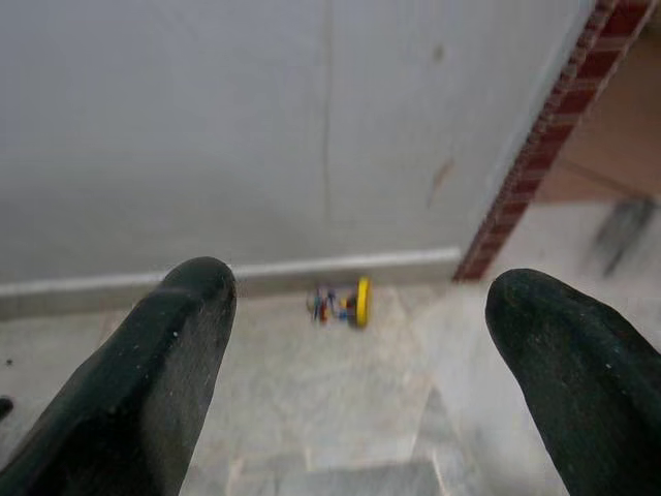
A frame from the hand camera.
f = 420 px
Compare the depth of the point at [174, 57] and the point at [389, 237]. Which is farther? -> The point at [389, 237].
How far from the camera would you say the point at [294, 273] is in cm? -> 81.8 centimeters.
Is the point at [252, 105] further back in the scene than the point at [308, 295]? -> No.
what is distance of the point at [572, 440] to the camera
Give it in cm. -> 7.2 centimeters.
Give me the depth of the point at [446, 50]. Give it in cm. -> 49.1 centimeters.
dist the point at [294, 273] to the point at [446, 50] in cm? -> 47.9 centimeters.
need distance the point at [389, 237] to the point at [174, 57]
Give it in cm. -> 47.1 centimeters.
